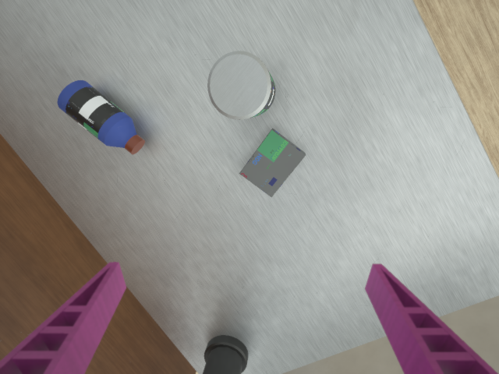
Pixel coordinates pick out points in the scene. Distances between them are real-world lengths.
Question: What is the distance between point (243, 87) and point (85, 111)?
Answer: 25.1 cm

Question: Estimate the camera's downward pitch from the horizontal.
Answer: 72 degrees

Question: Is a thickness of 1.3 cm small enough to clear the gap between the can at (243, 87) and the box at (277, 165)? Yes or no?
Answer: yes

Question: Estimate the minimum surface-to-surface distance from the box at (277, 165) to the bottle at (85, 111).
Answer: 16.1 cm

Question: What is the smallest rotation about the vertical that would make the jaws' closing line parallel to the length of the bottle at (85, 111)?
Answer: 38 degrees

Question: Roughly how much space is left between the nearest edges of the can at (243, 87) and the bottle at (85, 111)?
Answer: 14.6 cm

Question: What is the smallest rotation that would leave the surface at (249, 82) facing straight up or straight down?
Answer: 0 degrees

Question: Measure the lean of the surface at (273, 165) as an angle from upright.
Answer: 90 degrees

